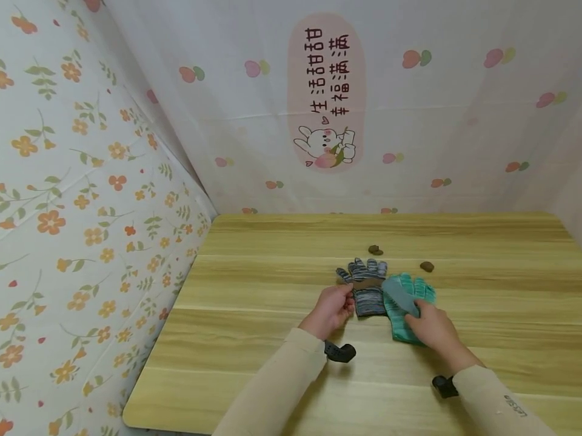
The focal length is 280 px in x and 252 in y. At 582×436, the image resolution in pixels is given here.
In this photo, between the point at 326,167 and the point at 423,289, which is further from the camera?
the point at 326,167

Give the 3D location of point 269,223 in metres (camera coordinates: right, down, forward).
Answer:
(-0.065, 0.017, 0.879)

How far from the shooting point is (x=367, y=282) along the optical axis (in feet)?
2.163

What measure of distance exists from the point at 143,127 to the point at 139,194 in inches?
6.49

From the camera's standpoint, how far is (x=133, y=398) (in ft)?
1.866

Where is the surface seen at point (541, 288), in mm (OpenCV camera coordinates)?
(570, 180, 608)

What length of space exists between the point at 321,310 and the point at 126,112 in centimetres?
57.0

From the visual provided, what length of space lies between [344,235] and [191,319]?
452 millimetres

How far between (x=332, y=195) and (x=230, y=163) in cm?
29.0

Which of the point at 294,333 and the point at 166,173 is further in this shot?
the point at 166,173

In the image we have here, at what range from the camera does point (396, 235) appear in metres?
0.777

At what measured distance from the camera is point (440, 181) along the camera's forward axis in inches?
28.41

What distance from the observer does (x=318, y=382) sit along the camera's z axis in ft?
1.799

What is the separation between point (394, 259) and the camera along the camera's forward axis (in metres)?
0.721

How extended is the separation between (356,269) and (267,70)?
1.717 feet

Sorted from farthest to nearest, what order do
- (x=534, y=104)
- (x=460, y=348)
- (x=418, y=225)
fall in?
(x=418, y=225)
(x=534, y=104)
(x=460, y=348)

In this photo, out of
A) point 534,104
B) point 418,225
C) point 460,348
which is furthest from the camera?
point 418,225

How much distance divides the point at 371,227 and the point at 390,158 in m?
0.230

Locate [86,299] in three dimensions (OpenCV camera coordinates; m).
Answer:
(-0.349, 0.156, 0.515)

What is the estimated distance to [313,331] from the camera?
495 mm

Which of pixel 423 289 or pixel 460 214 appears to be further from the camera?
pixel 460 214

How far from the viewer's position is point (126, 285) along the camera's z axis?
0.596 metres

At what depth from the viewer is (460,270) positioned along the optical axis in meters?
0.671
